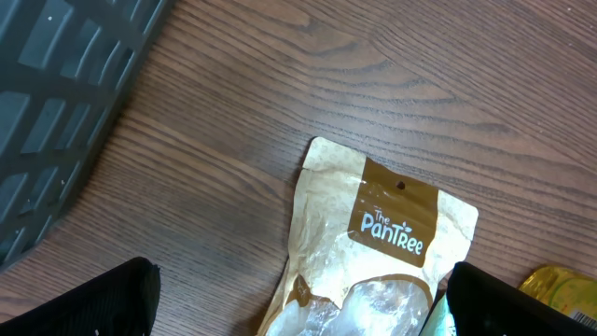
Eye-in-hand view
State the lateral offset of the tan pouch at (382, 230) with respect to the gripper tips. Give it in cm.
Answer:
Right 6.0 cm
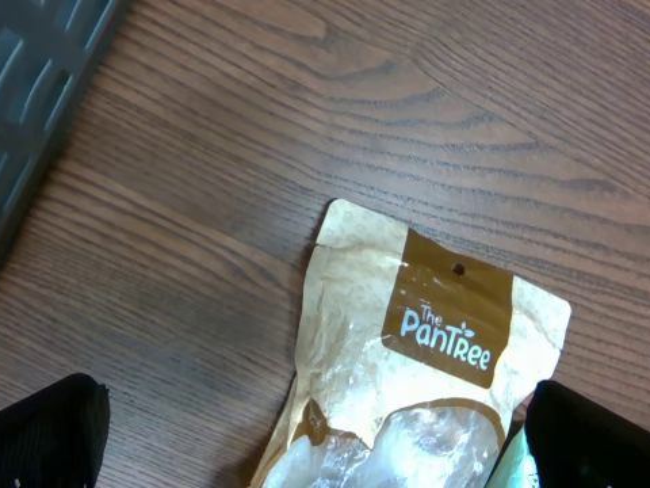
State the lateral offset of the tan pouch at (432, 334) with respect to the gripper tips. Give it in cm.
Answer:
Right 6.0 cm
